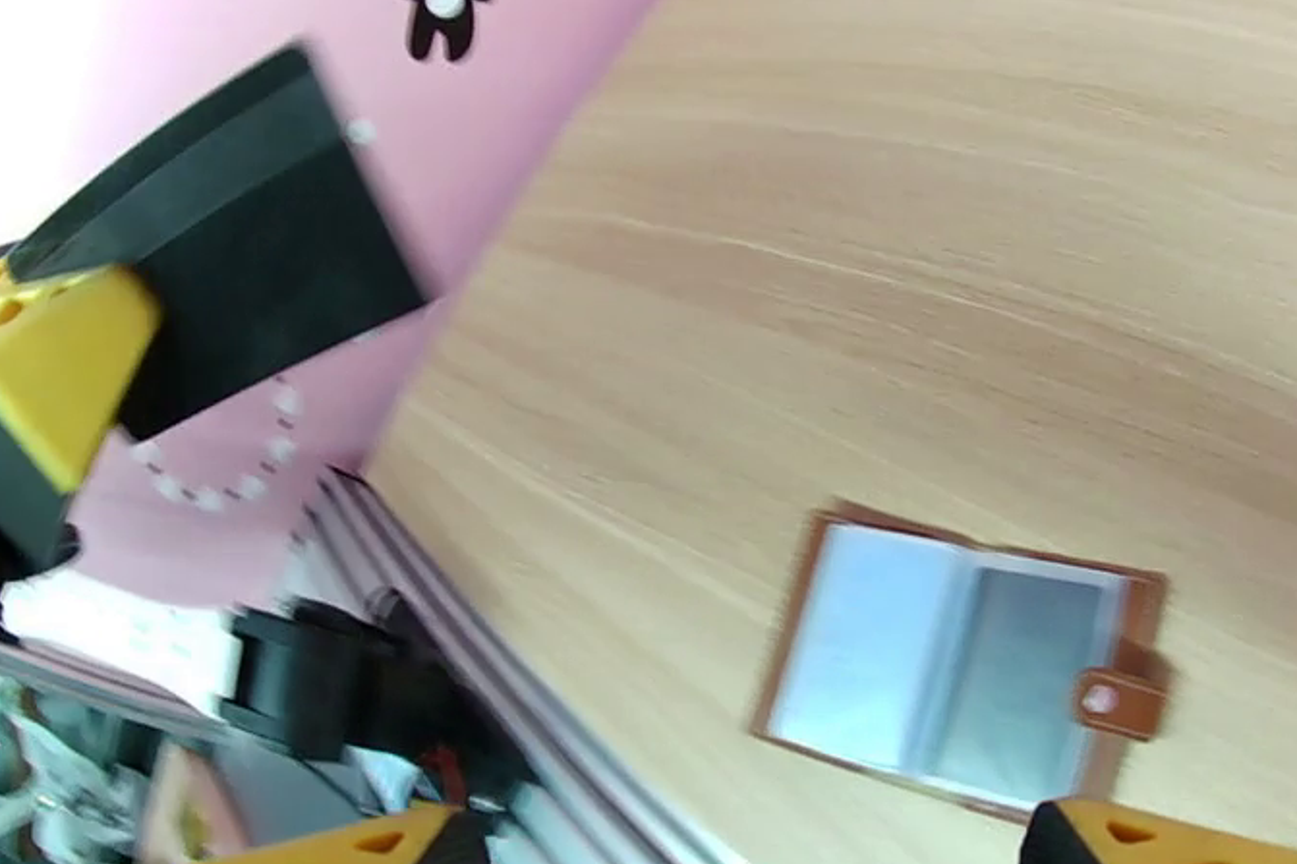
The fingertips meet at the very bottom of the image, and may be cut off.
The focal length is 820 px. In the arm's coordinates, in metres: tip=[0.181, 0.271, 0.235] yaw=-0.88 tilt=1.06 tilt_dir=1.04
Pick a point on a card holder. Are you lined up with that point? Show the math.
Card holder: pixel (982, 675)
Where the gripper would land if lowered straight down: (1082, 818)
Error right in the image ≈ -0.032 m
Error up in the image ≈ 0.062 m
Image right, in the arm's axes = (cos(yaw), sin(yaw)) = (cos(-0.88), sin(-0.88)) = (0.637, -0.771)
Image up, in the arm's axes = (-sin(yaw), cos(yaw)) = (0.771, 0.637)
Move = error right × image right + error up × image up = -0.032 × (0.637, -0.771) + 0.062 × (0.771, 0.637) = (0.027, 0.064) m
Target = tip + move = (0.181, 0.271) + (0.027, 0.064) = (0.208, 0.335) m
Length of the move = √(0.027² + 0.064²) = 0.069 m
Lined up (within 0.02 m)? 0.069 ≥ 0.02, so no
